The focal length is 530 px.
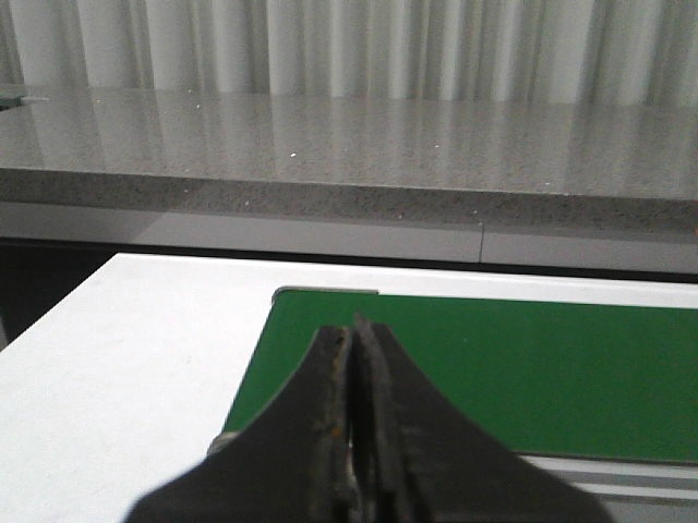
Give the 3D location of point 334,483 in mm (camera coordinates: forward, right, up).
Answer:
(66, -2, -30)

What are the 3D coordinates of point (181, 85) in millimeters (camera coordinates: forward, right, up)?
(1051, -329, 297)

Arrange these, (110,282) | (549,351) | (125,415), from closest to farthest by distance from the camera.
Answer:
(549,351) < (125,415) < (110,282)

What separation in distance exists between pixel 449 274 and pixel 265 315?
0.209m

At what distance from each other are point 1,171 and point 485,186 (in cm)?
52.7

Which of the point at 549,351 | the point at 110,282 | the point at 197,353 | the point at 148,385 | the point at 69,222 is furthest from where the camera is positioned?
the point at 69,222

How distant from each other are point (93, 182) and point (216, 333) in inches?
9.93

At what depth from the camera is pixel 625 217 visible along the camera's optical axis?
54.3 centimetres

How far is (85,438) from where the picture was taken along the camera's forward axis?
1.154ft

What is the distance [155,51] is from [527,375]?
930 millimetres

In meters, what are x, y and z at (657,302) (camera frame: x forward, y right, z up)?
(0.532, 0.303, -0.064)

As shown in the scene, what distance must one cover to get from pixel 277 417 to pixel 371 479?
0.066 ft

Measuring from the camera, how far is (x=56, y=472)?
0.326 metres

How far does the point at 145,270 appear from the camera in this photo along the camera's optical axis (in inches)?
22.77

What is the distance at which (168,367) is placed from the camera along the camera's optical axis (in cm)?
42.2

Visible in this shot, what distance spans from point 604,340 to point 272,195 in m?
0.353

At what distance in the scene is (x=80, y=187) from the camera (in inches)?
23.48

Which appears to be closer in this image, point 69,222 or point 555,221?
point 555,221

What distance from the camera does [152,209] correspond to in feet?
1.966

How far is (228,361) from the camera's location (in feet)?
1.416

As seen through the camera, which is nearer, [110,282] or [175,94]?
[110,282]

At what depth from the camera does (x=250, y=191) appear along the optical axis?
57.4 centimetres

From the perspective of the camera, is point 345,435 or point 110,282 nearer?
point 345,435
